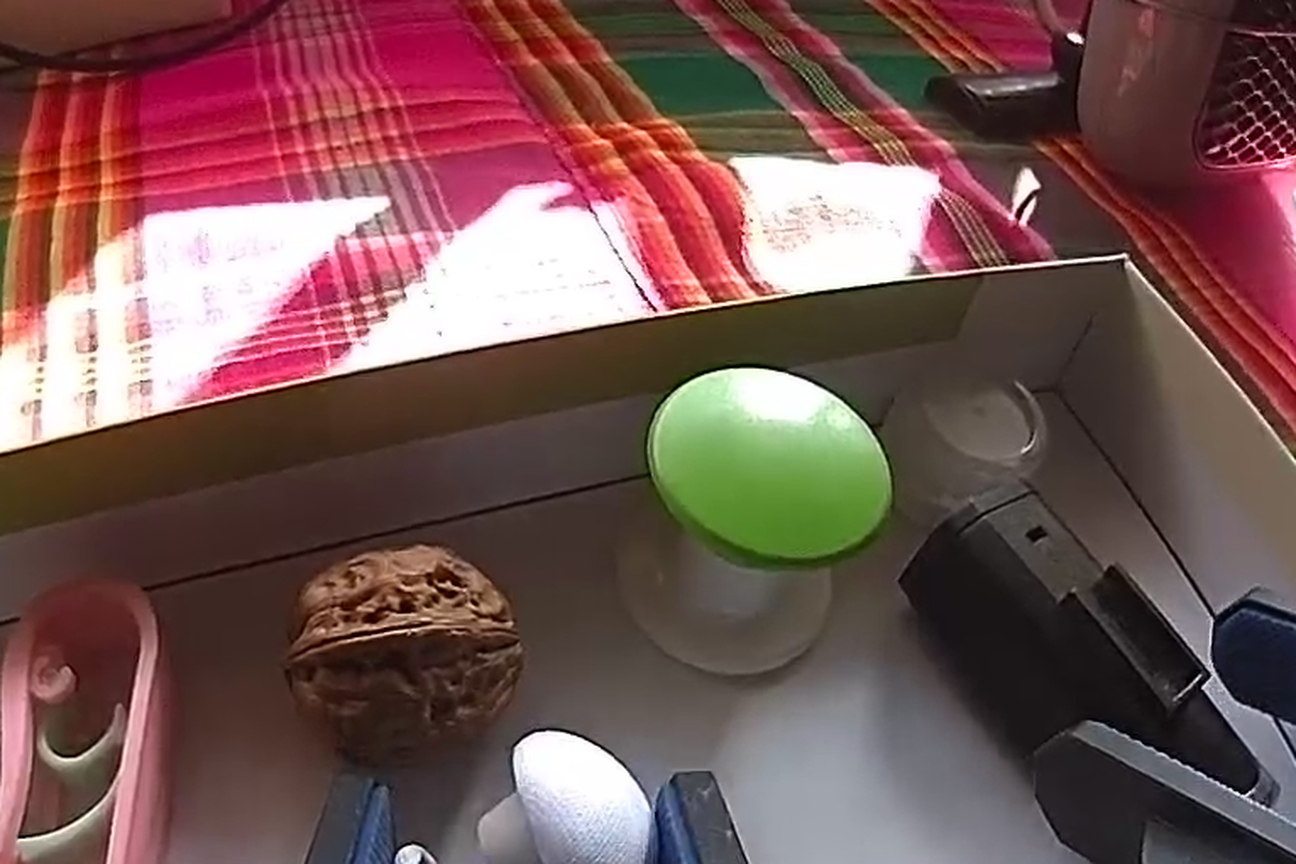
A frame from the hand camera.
In this photo, which edge of the walnut faces toward the pink clip: left or right? Answer in JSON.
Answer: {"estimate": "left"}
To close the gap between the walnut and the green mushroom lamp by moving only the walnut, which way should the arm slide it in the image, left or right? Answer in JSON.
Answer: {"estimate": "right"}
In OpenGL-style texture coordinates with v = 0 at the bottom of the image, which has the smaller v, the pink clip or the green mushroom lamp? Answer in JSON.
Answer: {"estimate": "the pink clip"}
If someone who confuses left with right were asked to point at the object on the right here, which would they point at, the green mushroom lamp or the pink clip? Answer in JSON.
Answer: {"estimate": "the pink clip"}
